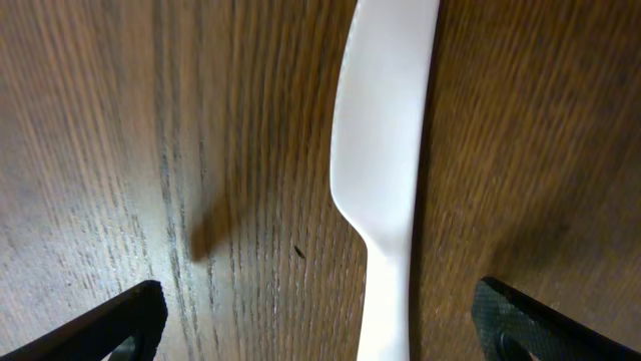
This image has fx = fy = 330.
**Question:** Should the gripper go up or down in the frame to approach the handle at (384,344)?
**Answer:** down

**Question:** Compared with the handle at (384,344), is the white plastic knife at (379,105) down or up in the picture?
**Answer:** up

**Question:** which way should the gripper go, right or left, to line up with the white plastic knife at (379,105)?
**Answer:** right

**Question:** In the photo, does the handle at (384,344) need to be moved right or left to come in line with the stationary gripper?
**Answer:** left

